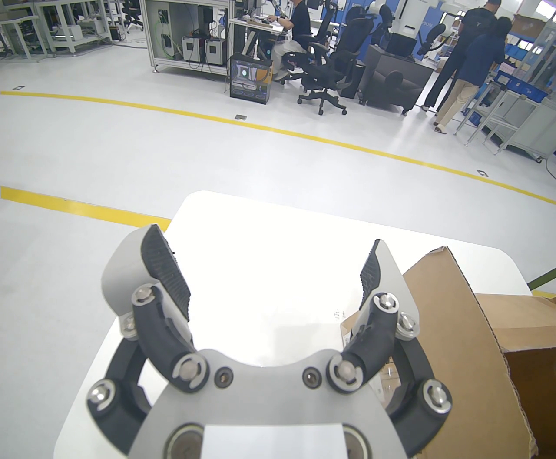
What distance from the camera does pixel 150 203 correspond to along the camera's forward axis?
131.5 cm

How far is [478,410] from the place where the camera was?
12.9 cm

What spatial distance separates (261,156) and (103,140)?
4.370ft

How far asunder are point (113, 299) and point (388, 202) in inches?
73.42

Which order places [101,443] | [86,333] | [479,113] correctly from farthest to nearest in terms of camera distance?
[479,113]
[86,333]
[101,443]

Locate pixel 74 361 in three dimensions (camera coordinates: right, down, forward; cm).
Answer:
(-79.1, 52.4, 76.9)

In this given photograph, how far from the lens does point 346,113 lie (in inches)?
104.10

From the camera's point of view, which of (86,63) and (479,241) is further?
(86,63)

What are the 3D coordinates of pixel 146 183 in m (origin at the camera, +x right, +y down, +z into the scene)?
(-0.866, -0.333, 1.417)

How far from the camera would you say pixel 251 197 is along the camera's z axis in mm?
1464

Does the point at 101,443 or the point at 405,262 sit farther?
the point at 405,262

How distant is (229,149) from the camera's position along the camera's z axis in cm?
179.1

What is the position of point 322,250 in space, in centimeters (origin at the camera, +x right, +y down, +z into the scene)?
(12.7, 4.6, 50.7)

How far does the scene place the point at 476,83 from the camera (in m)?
2.334

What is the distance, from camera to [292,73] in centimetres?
297.2

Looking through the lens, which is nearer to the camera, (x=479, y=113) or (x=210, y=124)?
(x=210, y=124)

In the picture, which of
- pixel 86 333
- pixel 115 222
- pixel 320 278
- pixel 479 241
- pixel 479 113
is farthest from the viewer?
pixel 479 113

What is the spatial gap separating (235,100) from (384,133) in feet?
6.016

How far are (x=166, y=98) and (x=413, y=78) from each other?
314.8 cm

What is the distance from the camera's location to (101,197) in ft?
4.230

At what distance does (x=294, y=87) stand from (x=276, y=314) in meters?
3.499

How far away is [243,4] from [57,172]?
2.779m

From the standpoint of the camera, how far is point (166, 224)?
48.24 inches
